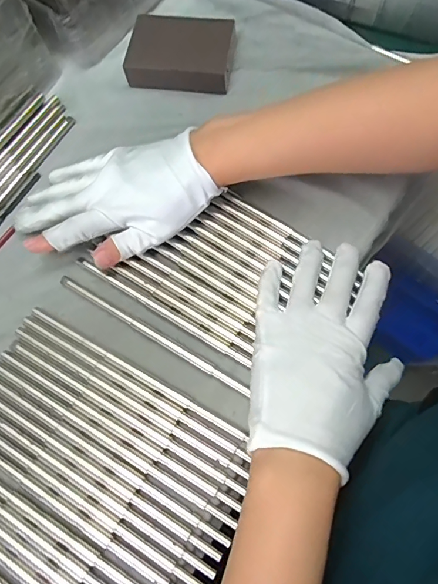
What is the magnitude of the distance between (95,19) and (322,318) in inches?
14.00

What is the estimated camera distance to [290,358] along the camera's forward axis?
0.282 meters

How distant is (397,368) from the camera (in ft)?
1.073

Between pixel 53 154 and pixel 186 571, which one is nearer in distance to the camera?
pixel 186 571

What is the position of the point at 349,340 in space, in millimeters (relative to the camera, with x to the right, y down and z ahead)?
(90, 33, 293)

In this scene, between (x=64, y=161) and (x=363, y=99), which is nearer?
(x=363, y=99)

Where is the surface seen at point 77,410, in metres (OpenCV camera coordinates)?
(-0.103, 0.087, 0.309)

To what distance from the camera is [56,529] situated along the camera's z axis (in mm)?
283

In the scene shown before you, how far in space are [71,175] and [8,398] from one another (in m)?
0.187

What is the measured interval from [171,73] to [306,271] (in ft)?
0.748

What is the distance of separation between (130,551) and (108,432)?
7.6cm

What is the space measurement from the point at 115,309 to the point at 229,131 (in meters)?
0.161

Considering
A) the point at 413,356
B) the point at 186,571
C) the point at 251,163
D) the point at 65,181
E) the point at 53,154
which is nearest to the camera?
the point at 186,571

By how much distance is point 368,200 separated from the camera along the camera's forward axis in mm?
356

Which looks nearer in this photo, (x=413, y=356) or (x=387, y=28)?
(x=387, y=28)

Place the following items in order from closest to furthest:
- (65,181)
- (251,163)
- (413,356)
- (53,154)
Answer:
(251,163), (65,181), (53,154), (413,356)

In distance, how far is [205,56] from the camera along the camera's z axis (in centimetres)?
39.6

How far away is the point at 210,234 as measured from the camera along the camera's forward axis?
35.1 cm

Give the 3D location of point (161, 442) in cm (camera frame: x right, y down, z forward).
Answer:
(-4.0, 10.6, 29.7)

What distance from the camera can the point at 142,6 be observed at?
0.438 m

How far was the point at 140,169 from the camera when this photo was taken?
33.0 centimetres

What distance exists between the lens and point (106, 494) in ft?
0.943

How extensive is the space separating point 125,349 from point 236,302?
9.3cm
